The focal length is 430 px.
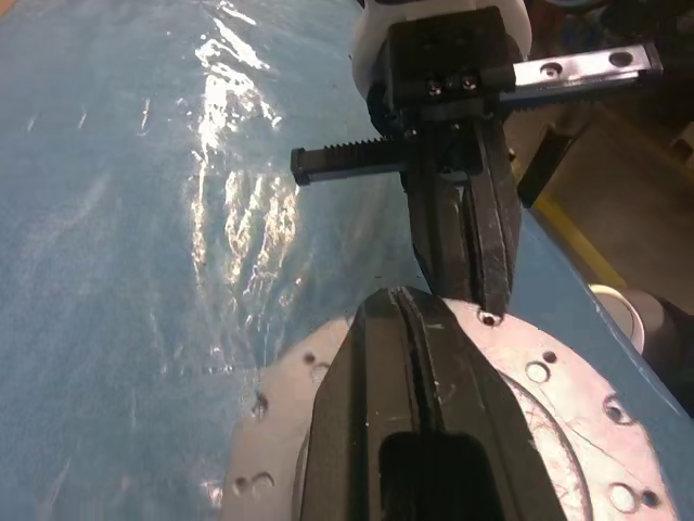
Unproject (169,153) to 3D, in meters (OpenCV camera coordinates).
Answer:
(-0.099, -0.062, 0.237)

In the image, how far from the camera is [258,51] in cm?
34.6

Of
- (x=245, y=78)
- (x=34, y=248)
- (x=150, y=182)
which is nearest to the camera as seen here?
(x=34, y=248)

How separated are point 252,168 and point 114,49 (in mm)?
173

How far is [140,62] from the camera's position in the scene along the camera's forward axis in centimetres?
30.3

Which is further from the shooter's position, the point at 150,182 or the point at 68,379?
the point at 150,182

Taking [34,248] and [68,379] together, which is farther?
[34,248]

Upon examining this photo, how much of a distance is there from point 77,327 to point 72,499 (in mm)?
61

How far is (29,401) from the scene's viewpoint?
0.137 metres

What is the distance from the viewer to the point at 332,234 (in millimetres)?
215

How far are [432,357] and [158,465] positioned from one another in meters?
0.102

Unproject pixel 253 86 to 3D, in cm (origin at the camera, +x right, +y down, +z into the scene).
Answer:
(-6.7, -12.9, 30.5)

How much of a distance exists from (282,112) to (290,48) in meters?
0.107

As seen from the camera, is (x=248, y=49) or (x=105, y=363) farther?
(x=248, y=49)

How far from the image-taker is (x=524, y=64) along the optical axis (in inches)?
5.16

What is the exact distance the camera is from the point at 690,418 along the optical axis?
0.177 meters

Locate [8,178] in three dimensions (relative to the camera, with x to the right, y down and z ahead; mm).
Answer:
(-164, -42, 204)

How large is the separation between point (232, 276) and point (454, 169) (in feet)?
0.342

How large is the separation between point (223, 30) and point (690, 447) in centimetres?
41.2

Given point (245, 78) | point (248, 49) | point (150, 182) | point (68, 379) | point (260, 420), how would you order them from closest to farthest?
point (260, 420), point (68, 379), point (150, 182), point (245, 78), point (248, 49)

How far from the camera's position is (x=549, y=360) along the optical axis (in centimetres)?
11.0

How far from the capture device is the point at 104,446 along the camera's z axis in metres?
0.132

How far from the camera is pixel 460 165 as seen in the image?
136 millimetres
